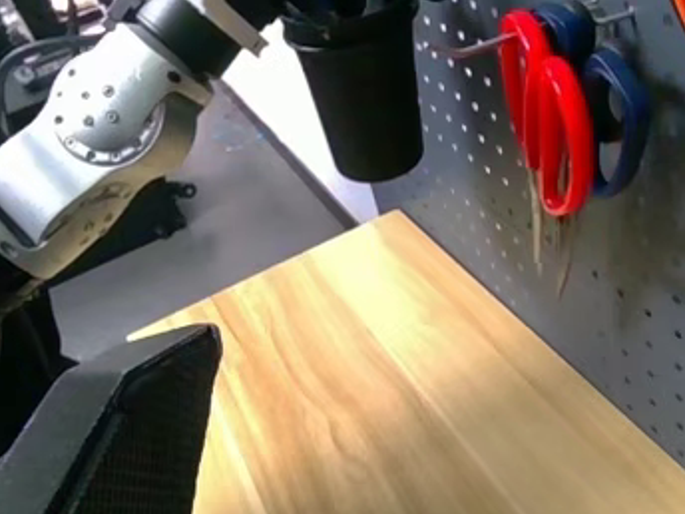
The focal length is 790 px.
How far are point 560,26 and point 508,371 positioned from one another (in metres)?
0.315

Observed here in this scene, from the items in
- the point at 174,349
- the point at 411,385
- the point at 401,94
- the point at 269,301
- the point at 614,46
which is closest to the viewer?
the point at 174,349

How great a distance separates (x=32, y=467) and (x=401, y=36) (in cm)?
40.4

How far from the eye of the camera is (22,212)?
1.224 feet

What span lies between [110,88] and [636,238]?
0.871 ft

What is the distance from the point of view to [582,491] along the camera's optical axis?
1.524 feet

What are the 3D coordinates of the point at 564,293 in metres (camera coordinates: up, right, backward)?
(-0.025, 0.150, -0.518)

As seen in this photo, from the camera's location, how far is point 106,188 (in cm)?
37.3

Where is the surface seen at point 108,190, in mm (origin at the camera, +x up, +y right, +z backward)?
(30, -107, -376)

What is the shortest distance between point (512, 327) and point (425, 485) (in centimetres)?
16.0

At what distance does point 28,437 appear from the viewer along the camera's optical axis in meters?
0.072

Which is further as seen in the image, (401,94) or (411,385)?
(411,385)

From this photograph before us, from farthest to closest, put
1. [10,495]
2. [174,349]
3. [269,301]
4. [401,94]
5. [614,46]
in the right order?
[269,301] → [401,94] → [614,46] → [174,349] → [10,495]

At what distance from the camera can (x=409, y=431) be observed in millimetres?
553

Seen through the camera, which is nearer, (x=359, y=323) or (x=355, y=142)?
(x=355, y=142)

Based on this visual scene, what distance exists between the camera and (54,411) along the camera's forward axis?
2.94 inches

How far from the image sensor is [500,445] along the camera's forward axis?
516 millimetres

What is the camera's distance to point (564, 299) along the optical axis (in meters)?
0.521

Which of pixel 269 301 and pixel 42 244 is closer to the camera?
pixel 42 244

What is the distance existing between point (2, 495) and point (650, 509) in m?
0.448

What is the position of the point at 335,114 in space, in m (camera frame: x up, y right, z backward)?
(0.086, -0.003, -0.481)

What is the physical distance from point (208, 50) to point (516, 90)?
0.465ft

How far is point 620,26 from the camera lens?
33.2cm
